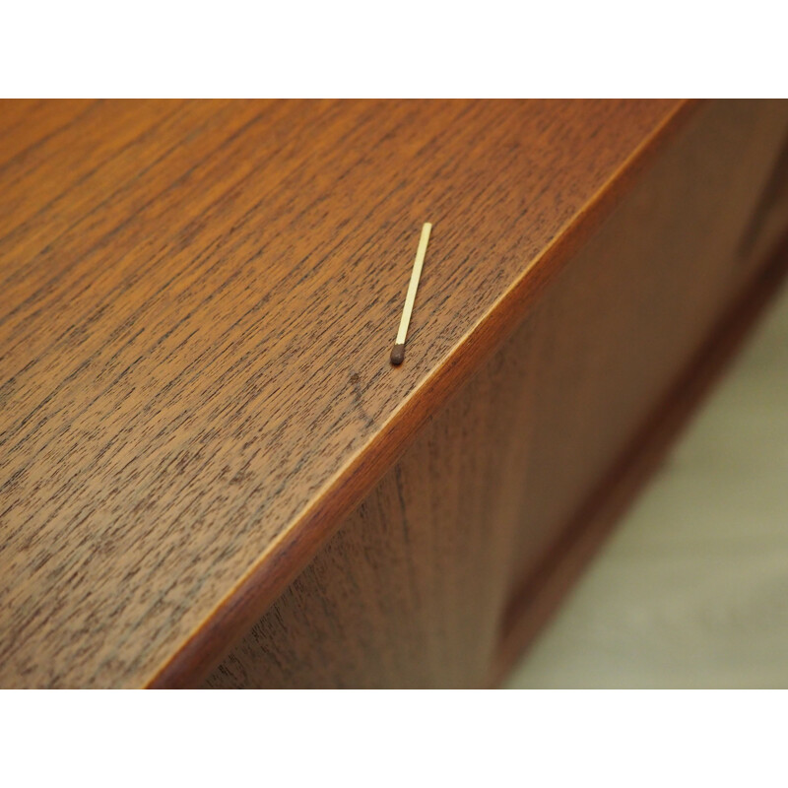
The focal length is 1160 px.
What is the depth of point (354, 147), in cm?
33.3
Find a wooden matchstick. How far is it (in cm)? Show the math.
Position in the image: (411, 295)
Edge pixels: (395, 364), (427, 222)
Span in the image = sqrt((427 - 395)**2 + (364 - 222)**2) = 146 px
Real span ~ 3.5 cm
Distance = focal length * real span / span in the image = 1160 * 3.5 / 146 = 27.8 cm
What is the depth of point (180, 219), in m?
0.31
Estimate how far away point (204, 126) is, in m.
0.34
